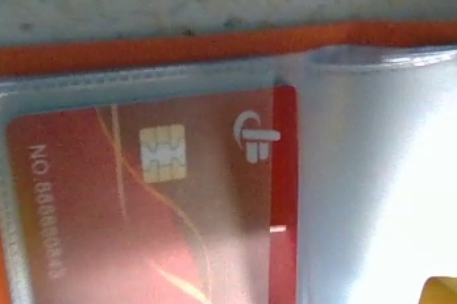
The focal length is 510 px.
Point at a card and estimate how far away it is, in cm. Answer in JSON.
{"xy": [158, 205], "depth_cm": 10.8}
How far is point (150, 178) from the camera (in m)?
0.11
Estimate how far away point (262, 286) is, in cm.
12.1
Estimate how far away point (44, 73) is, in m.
0.10
